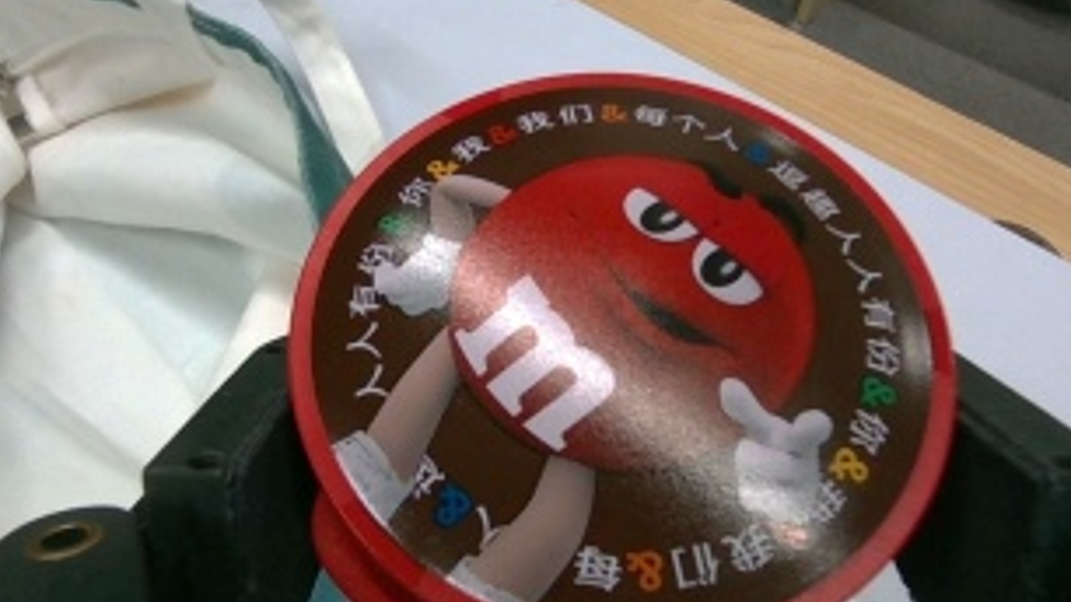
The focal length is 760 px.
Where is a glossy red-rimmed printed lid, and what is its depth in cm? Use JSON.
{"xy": [621, 358], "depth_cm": 7.9}
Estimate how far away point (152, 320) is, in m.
0.309
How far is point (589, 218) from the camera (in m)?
0.086
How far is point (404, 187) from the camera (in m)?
0.087
